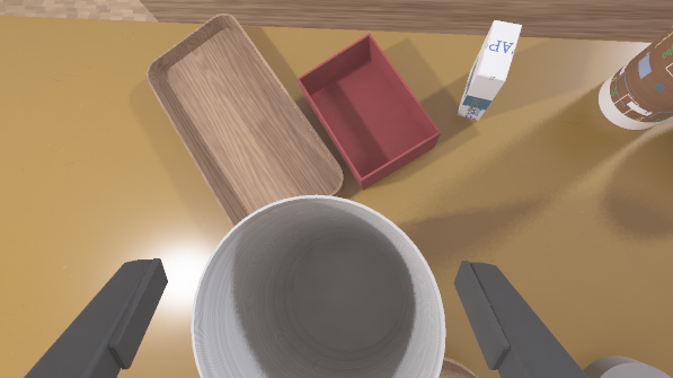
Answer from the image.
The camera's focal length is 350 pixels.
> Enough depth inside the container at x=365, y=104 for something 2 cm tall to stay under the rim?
Yes.
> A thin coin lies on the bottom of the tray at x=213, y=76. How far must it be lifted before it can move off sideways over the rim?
2 cm.
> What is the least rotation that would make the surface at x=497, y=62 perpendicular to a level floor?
90°.
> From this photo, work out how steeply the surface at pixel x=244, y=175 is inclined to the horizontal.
0°.
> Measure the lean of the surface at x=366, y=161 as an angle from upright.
90°.
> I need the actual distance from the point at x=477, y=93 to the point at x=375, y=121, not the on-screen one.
9 cm.
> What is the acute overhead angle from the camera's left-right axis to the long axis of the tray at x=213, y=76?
56°.
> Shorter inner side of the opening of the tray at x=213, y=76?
10 cm.
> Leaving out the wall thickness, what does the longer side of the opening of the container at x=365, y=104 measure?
10 cm.
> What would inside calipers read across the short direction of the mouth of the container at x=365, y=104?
7 cm.
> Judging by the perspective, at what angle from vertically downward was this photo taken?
14°.
